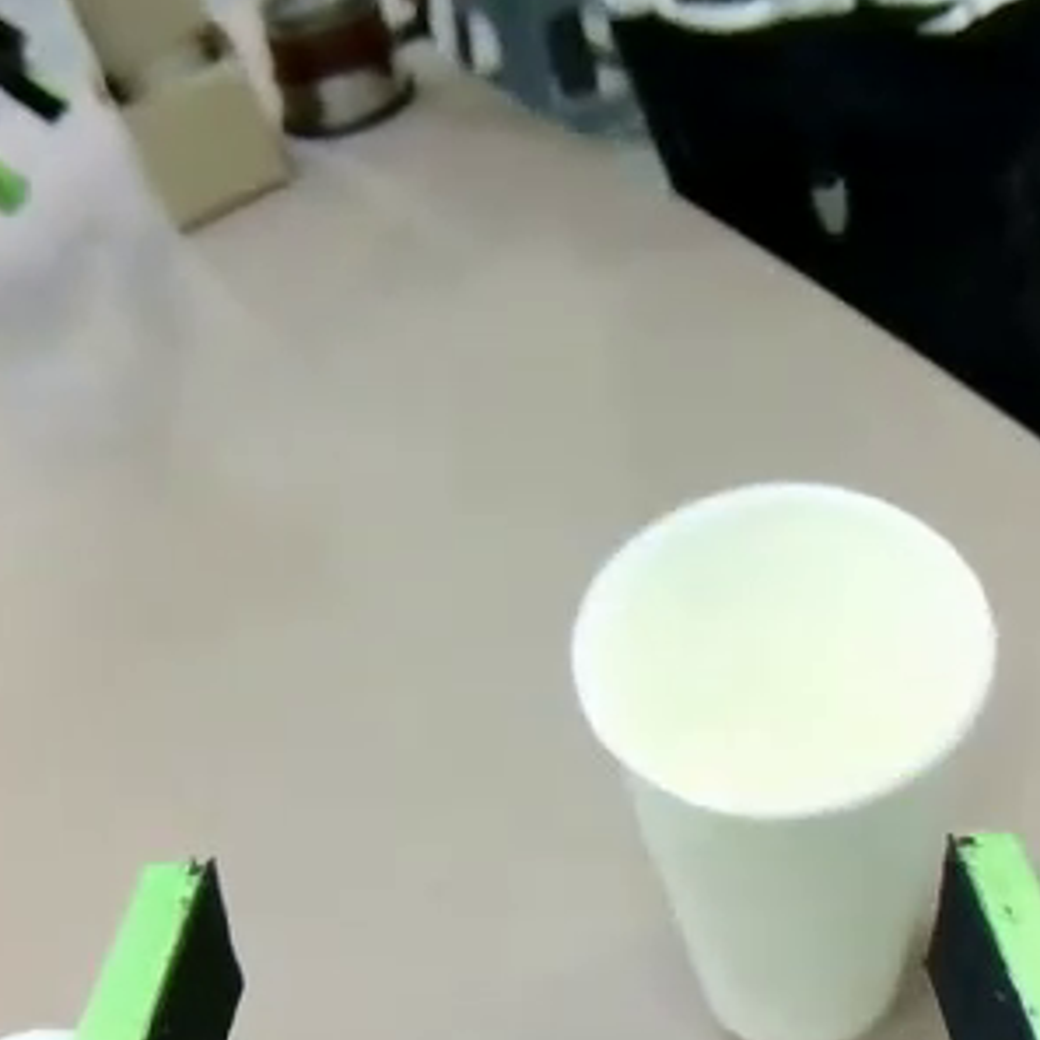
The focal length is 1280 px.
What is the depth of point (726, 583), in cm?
29.8
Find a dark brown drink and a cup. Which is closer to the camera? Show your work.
Dark brown drink: at (327, 68), depth ≈ 82.1 cm
Cup: at (789, 740), depth ≈ 30.3 cm
Compare the depths: 30.3 < 82.1
Closer: cup
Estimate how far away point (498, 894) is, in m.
0.423
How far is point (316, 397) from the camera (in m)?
0.640
